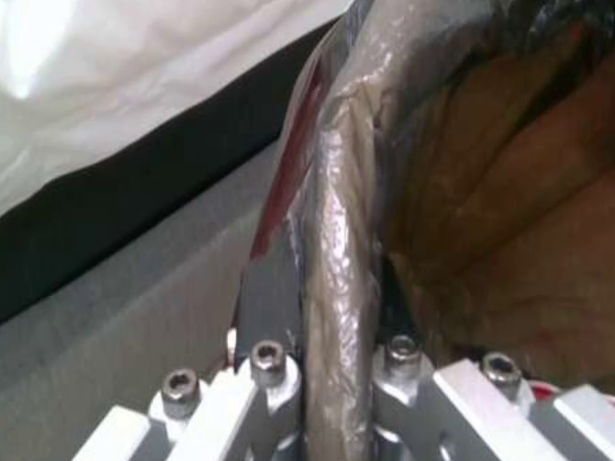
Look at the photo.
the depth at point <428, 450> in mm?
94 millimeters
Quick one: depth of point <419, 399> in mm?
95 millimeters
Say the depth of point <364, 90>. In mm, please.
114 millimeters
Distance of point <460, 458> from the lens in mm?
85 millimeters
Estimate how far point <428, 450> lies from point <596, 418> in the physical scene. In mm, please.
30 millimeters
